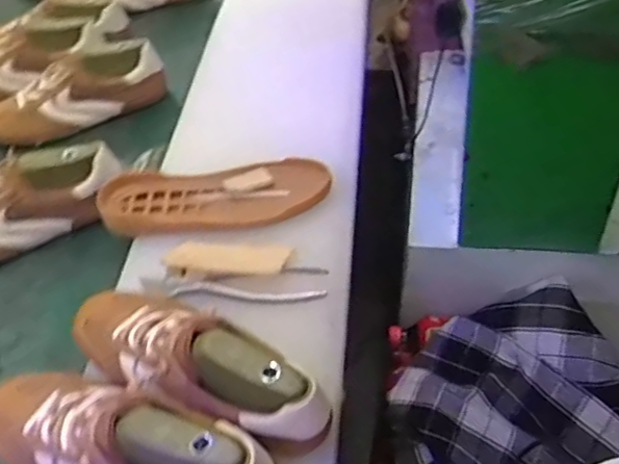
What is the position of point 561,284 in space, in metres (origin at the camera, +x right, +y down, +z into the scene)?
(0.316, 0.066, 0.770)

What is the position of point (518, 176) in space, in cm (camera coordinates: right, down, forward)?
(22.6, -6.0, 66.5)

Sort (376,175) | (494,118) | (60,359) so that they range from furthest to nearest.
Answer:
(376,175) → (60,359) → (494,118)

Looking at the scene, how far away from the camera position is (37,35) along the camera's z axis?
3.318 feet

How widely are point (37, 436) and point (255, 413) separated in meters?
0.171

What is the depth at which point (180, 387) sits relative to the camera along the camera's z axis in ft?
1.671

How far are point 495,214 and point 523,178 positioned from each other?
2.87 inches

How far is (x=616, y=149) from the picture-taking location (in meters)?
0.632

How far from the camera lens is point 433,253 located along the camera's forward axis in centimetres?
80.4

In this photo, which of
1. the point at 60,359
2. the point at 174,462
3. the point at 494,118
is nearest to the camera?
the point at 174,462

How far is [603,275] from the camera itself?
763mm

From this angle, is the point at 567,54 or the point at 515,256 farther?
the point at 515,256

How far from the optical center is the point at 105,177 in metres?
0.795

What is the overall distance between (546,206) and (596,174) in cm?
6.6

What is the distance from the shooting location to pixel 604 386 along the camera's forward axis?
26.49 inches

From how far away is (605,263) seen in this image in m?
0.754

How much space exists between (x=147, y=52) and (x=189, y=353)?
58.3 centimetres

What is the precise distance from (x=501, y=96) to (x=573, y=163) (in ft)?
0.409

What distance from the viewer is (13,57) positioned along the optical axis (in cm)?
101.0

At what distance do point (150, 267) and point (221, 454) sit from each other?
28.9 cm

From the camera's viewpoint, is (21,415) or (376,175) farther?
(376,175)

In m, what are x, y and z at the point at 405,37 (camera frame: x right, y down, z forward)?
(0.217, -0.438, 1.409)

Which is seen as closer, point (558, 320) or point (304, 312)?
point (304, 312)
